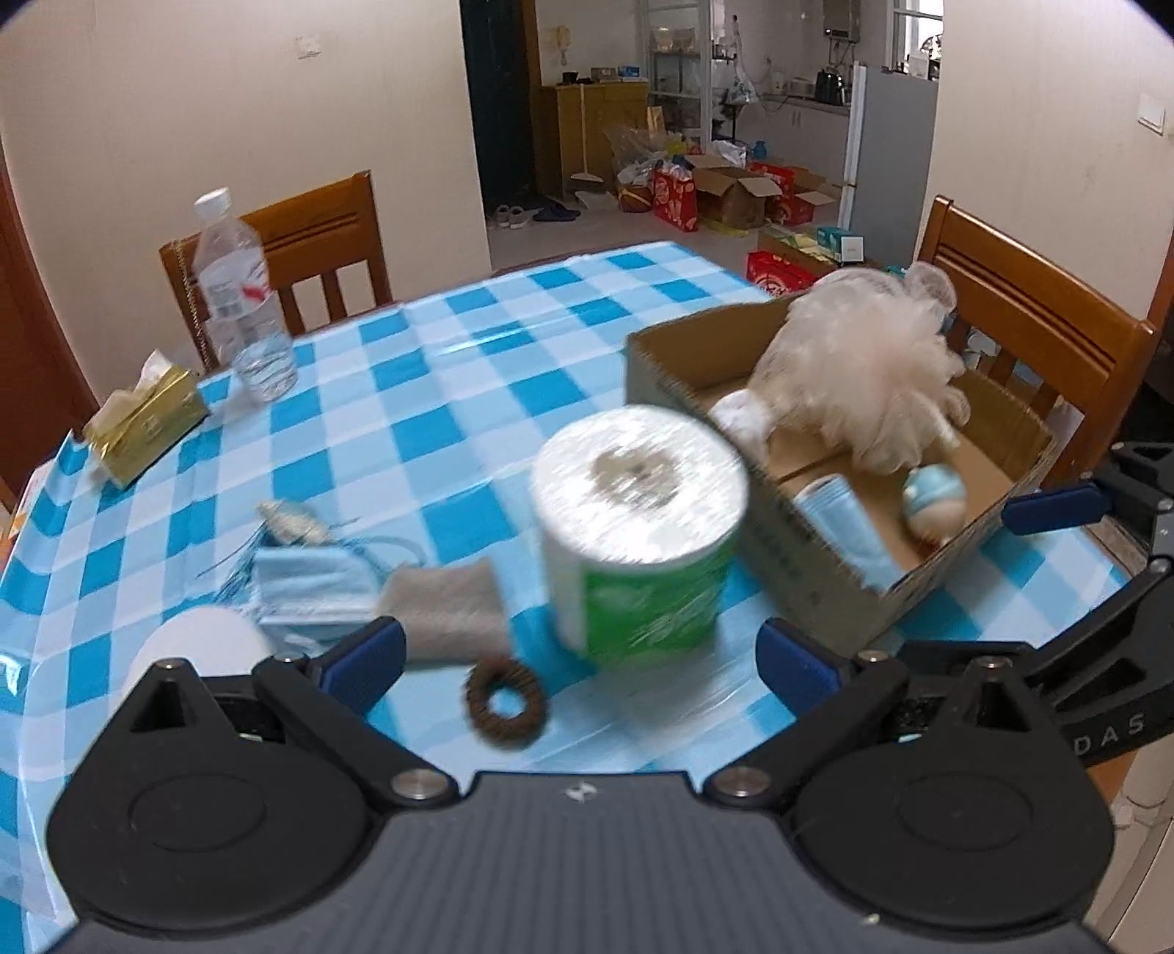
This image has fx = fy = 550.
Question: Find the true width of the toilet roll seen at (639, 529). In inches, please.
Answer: ~4 inches

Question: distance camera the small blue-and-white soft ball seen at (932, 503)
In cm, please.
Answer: ~29 centimetres

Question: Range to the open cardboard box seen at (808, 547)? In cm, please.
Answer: ~26 centimetres

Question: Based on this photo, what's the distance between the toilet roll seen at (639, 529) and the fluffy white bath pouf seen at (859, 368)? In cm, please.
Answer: ~21 centimetres

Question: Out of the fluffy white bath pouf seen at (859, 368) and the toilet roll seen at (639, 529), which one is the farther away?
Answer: the fluffy white bath pouf

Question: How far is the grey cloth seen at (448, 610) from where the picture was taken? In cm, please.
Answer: ~29 centimetres

